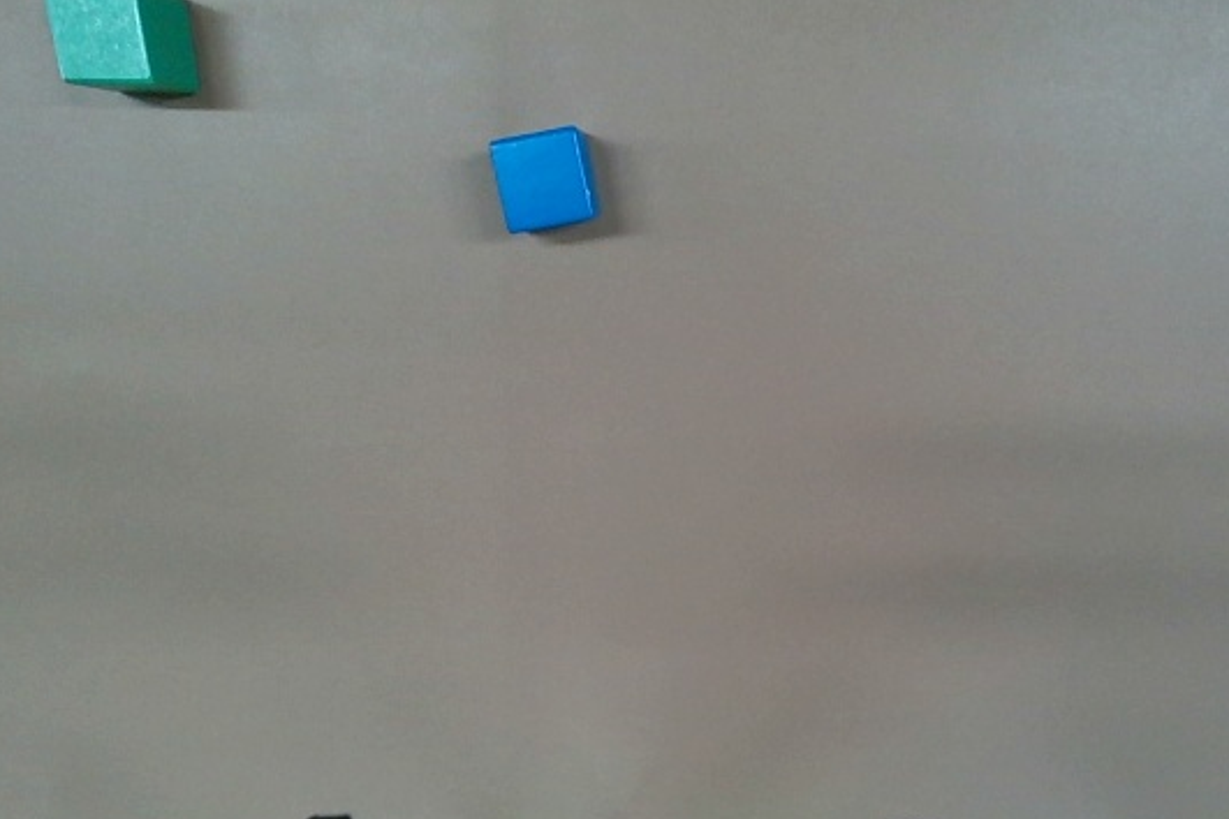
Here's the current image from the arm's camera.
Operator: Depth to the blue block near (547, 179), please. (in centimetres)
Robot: 49.3 centimetres.
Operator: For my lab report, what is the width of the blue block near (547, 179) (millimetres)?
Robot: 53 millimetres.
